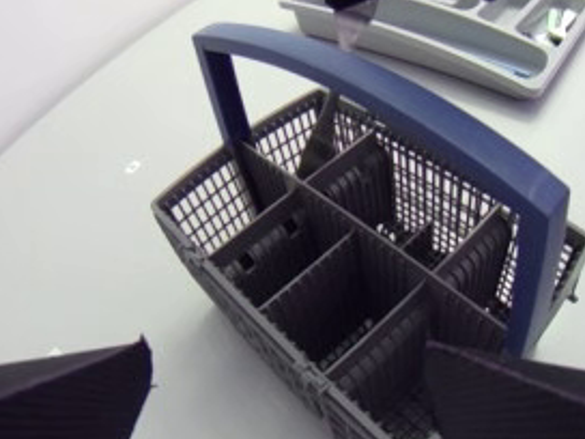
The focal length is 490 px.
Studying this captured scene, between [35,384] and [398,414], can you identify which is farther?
[398,414]

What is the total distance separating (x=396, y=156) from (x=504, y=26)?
0.313 m

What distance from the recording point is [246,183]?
343mm

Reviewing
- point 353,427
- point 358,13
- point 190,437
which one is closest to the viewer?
point 353,427

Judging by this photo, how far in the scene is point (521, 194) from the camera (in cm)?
13.4

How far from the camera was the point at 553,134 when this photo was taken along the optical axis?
1.414ft

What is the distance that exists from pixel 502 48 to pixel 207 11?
0.495 metres

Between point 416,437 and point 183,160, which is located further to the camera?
point 183,160

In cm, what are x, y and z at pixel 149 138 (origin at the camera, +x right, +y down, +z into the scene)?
(-16.9, -9.6, 55.4)

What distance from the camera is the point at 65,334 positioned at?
394 mm

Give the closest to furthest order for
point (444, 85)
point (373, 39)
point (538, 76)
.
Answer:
point (538, 76)
point (444, 85)
point (373, 39)

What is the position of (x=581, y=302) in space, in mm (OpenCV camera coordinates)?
(217, 61, 316)

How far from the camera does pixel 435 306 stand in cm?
23.8

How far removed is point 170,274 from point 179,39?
0.455m

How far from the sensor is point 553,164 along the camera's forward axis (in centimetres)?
40.7

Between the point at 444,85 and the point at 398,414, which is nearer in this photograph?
the point at 398,414

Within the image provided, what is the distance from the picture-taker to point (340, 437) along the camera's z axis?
272 mm

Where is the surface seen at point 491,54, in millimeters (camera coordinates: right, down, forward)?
(236, -195, 522)

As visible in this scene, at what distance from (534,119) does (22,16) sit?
687 mm

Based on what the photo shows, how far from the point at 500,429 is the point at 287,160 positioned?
299mm

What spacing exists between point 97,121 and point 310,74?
50.8 centimetres

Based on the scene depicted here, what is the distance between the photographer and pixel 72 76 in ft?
2.313

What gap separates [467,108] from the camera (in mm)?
479
